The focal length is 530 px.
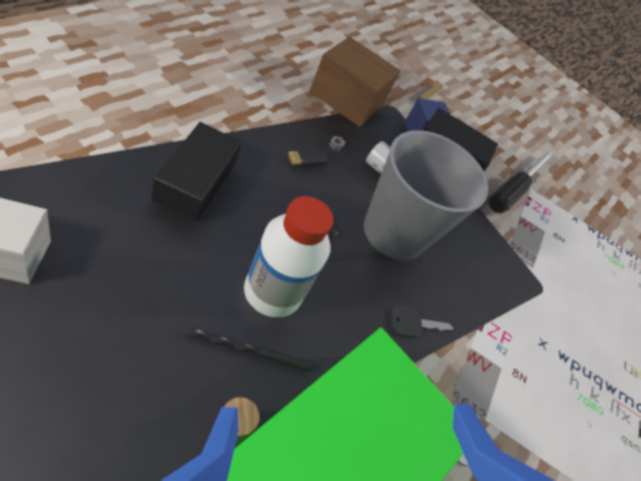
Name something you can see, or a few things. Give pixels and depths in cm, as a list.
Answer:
- block (353, 80): 53.2 cm
- bottle (289, 258): 34.1 cm
- cube (21, 239): 32.7 cm
- cylinder (244, 417): 31.6 cm
- nut (337, 143): 53.4 cm
- cup (433, 177): 47.0 cm

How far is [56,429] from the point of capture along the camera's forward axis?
305 millimetres

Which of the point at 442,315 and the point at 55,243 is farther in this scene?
the point at 442,315

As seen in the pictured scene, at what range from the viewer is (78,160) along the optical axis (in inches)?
16.55

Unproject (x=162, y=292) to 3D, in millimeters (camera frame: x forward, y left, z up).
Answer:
(377, 113, -37)

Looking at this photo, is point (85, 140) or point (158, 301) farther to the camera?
point (85, 140)

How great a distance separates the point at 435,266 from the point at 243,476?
0.268 meters

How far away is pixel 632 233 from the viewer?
60.9cm

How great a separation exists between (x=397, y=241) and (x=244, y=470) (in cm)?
23.0

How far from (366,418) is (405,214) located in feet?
0.543

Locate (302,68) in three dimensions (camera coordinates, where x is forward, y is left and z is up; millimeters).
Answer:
(592, 20, 194)

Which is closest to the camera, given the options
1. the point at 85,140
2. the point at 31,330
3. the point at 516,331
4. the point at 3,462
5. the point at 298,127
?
the point at 3,462

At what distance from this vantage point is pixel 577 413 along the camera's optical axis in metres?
0.432

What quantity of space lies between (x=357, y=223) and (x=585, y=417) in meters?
0.248

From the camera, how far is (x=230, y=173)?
1.525ft

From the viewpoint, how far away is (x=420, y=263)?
1.555 feet

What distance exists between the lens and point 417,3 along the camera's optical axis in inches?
30.79

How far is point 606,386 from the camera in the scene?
45.9 cm
